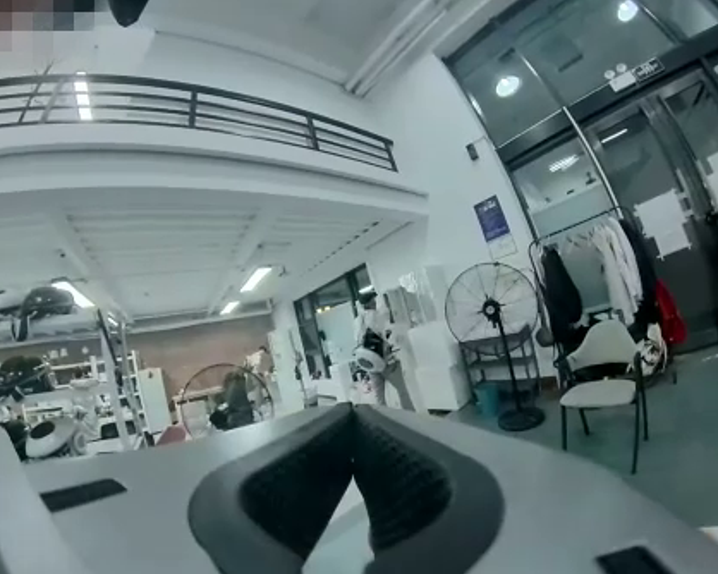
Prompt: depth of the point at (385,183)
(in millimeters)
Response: 2902 millimeters.

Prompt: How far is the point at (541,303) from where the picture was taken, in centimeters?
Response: 251 centimeters.

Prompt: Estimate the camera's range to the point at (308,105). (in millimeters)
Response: 3117 millimeters.

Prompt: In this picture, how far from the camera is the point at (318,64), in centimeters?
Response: 328 centimeters.

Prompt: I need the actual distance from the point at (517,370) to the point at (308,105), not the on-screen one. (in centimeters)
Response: 440 centimeters.

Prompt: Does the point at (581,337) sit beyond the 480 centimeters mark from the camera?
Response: No.

